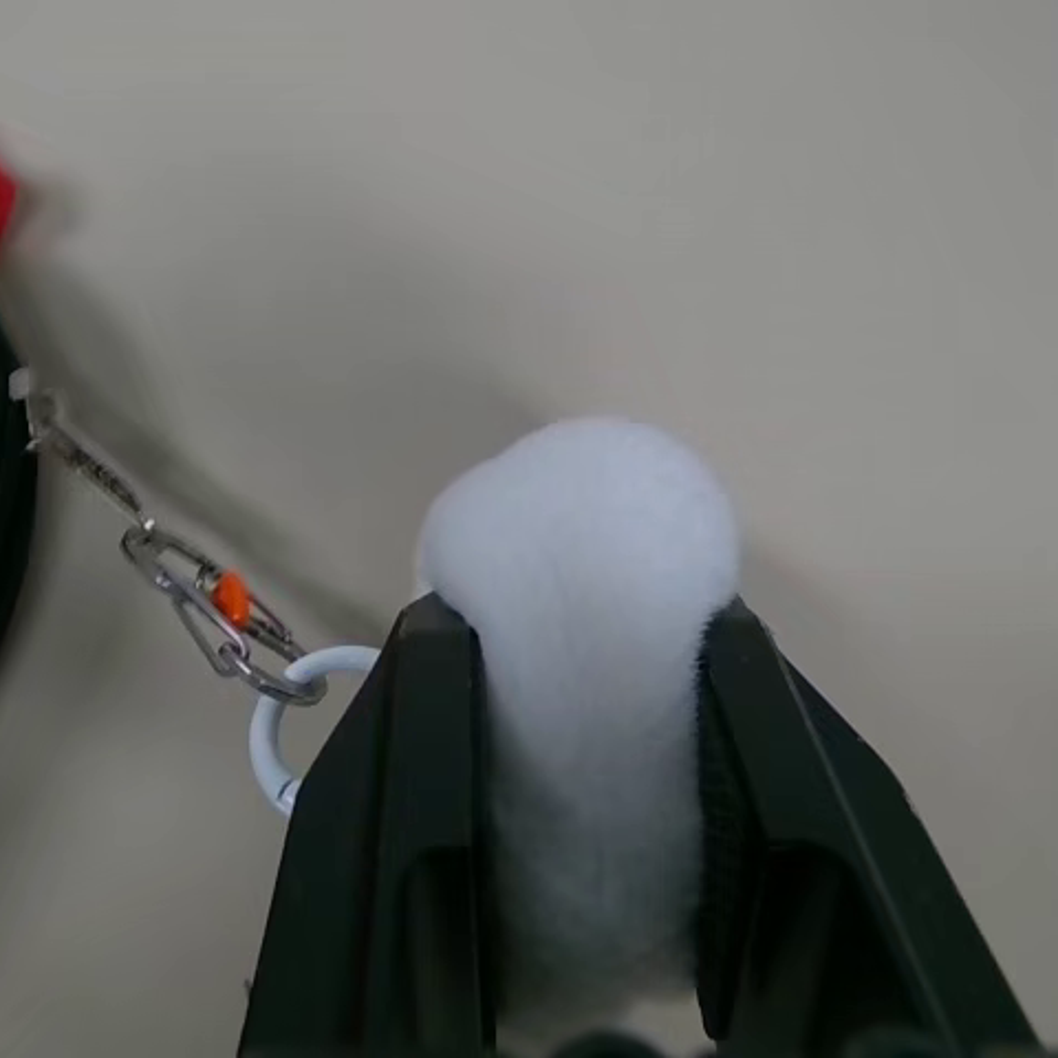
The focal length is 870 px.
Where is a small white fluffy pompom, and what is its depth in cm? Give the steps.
Pixel: (587, 552)
Edges: (553, 426), (661, 993)
Apparent size = √((661 − 553)² + (993 − 426)²) = 577 px
True size ≈ 5.1 cm
Distance = focal length × true size / apparent size = 870 × 5.1 / 577 = 7.7 cm
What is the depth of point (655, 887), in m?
0.068
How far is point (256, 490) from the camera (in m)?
0.146
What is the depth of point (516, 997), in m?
0.068
